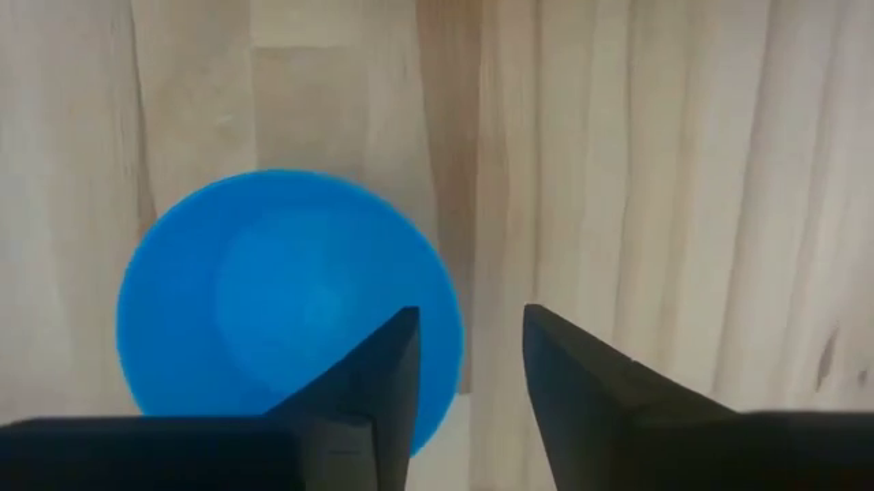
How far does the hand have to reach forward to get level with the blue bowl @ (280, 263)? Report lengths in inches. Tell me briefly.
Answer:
3.2 in or so.
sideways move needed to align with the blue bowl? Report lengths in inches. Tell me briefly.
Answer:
Approximately 3.0 in left.
